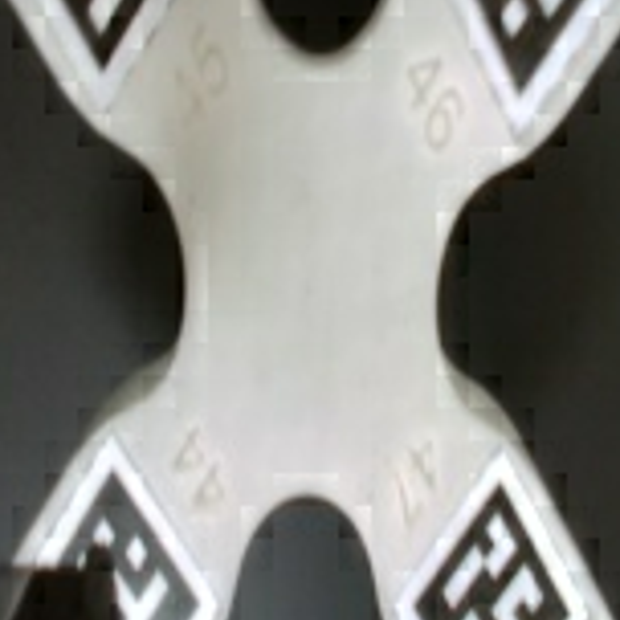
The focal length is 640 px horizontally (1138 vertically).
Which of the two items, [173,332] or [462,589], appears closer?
[462,589]

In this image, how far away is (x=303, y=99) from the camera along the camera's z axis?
98 mm

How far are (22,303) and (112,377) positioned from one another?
0.021 metres

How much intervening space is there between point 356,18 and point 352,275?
4.4 centimetres

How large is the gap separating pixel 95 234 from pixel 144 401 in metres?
0.045

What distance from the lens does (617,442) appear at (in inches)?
5.82

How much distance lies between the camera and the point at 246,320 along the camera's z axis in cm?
10.4

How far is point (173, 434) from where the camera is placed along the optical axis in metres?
0.107

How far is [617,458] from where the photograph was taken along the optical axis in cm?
14.9

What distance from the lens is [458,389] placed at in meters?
0.108

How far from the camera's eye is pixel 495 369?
0.478ft

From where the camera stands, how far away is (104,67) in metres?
0.098

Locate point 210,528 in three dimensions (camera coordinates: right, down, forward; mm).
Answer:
(-17, 20, 110)

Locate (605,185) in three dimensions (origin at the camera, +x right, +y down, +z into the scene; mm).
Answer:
(65, -15, 138)

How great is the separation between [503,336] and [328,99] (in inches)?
2.58

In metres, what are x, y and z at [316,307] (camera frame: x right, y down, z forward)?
(0.001, 0.000, 0.103)

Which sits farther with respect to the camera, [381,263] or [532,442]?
[532,442]

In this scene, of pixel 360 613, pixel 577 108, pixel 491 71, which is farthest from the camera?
pixel 360 613

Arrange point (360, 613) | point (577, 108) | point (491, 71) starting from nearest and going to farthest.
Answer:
point (491, 71)
point (577, 108)
point (360, 613)

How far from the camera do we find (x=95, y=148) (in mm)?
139

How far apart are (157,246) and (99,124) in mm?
43

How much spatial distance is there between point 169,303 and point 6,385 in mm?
39
